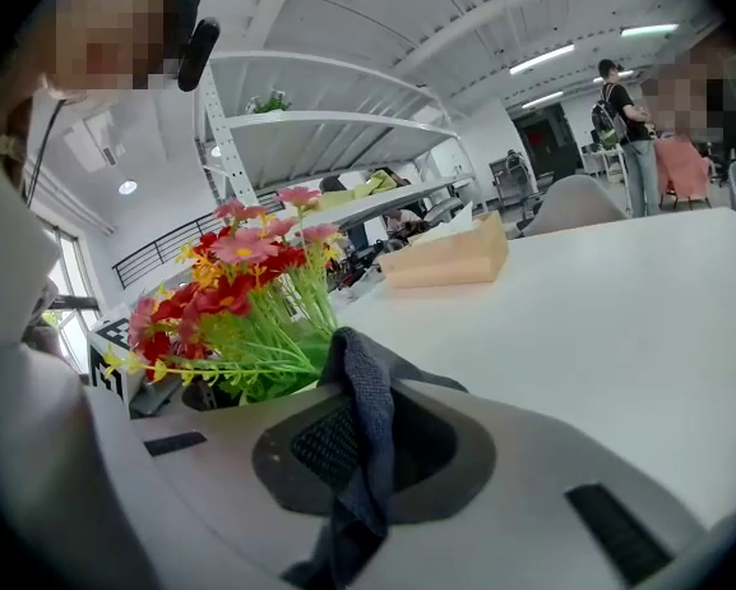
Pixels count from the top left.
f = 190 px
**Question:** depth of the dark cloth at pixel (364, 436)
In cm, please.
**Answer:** It's about 8.4 centimeters away.

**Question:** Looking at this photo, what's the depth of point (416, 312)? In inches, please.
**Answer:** The camera is 11.5 inches from point (416, 312).

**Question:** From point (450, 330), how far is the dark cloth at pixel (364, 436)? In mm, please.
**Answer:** They're about 167 millimeters apart.

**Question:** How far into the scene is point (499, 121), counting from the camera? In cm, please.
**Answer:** It's about 300.7 centimeters away.

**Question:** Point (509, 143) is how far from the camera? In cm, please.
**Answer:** I'd say 318.3 centimeters.

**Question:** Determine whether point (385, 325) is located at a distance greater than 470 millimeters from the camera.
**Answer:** nope

